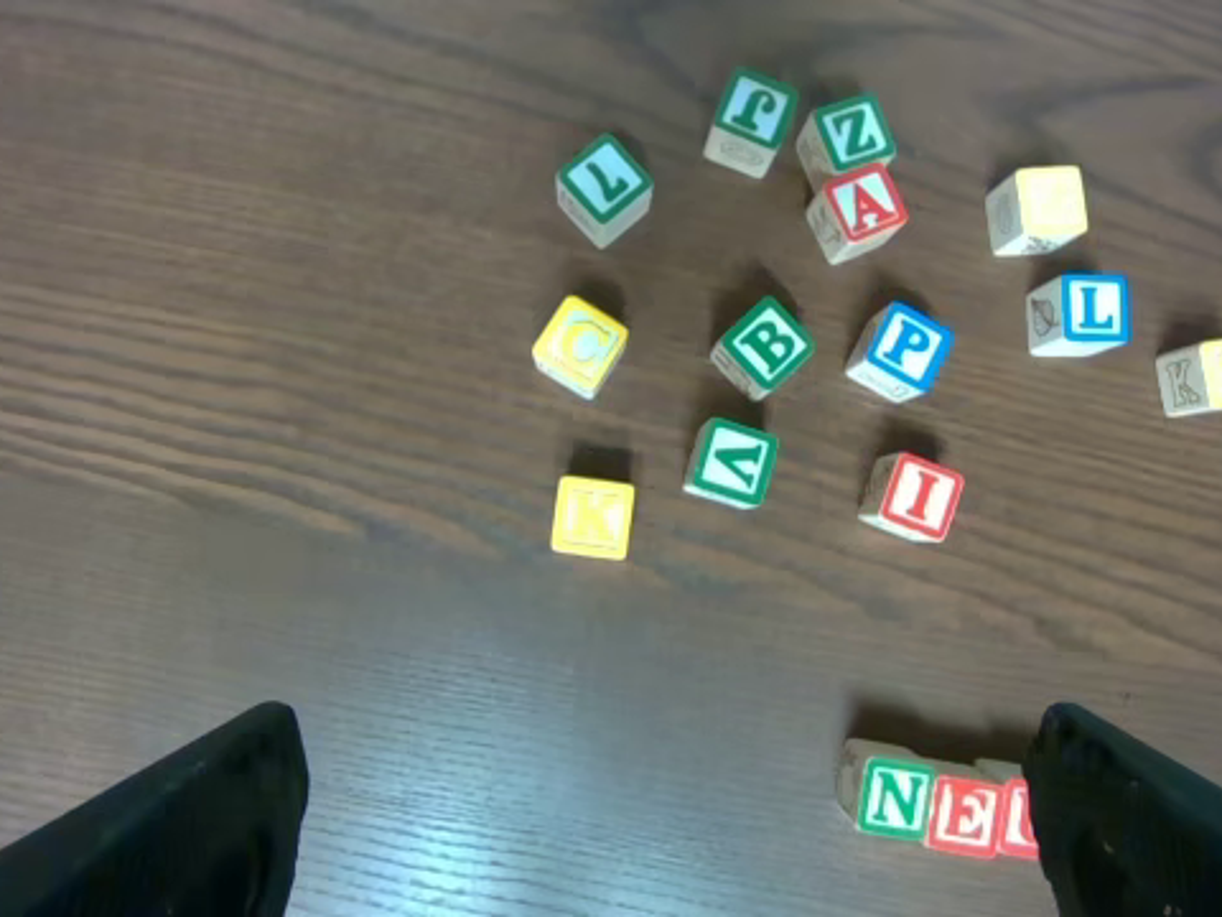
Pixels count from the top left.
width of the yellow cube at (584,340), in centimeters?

The yellow cube at (584,340) is roughly 3.2 cm across.

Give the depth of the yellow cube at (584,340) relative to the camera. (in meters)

The yellow cube at (584,340) is at a depth of 0.337 m.

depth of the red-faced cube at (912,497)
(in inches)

The camera is separated from the red-faced cube at (912,497) by 13.5 in.

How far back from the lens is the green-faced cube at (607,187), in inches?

The depth of the green-faced cube at (607,187) is 13.5 in.

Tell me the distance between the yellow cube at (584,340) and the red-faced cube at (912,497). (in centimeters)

The segment joining the yellow cube at (584,340) and the red-faced cube at (912,497) has a length of 15.0 cm.

